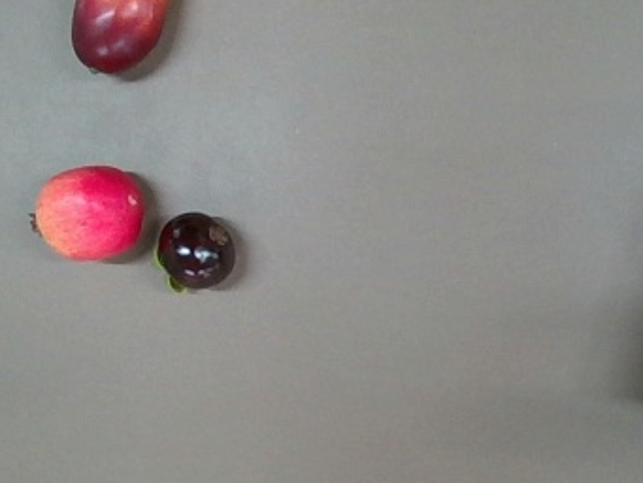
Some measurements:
The smooth red fruit located at <89, 212> width? Tell me briefly.
Just about 80 millimeters.
Ignore everything else; how wide is the dark round fruit located at <195, 249>? Answer in a sentence.
It measures about 59 millimeters.
